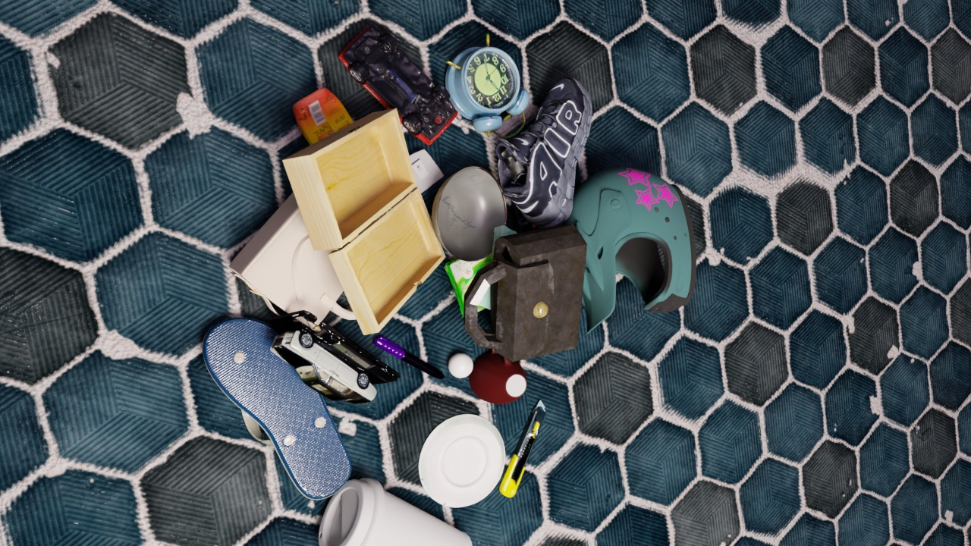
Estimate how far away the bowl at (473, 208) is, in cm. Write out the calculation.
Edge pixels: (468, 166), (468, 261)
Actual size across the view ≈ 15.0 cm
Size in pixels = 261 - 166 = 95 px
Focal length ≈ 700 px
Distance = focal length · actual size / size in pixels = 700 · 15.0 / 95 = 110.5 cm
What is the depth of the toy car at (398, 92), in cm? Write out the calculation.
Edge pixels: (354, 38), (445, 129)
Actual size across the view ≈ 19.6 cm
Size in pixels = √((445 - 354)² + (129 - 38)²) = 129 px
Distance = focal length · actual size / size in pixels = 700 · 19.6 / 129 = 106.4 cm
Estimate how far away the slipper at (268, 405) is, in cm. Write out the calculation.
Edge pixels: (220, 322), (338, 490)
Actual size across the view ≈ 29.7 cm
Size in pixels = √((338 - 220)² + (490 - 322)²) = 205 px
Distance = focal length · actual size / size in pixels = 700 · 29.7 / 205 = 101.4 cm
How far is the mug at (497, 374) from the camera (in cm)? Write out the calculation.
Edge pixels: (468, 378), (526, 378)
Actual size across the view ≈ 9.4 cm
Size in pixels = 526 - 468 = 58 px
Distance = focal length · actual size / size in pixels = 700 · 9.4 / 58 = 113.4 cm
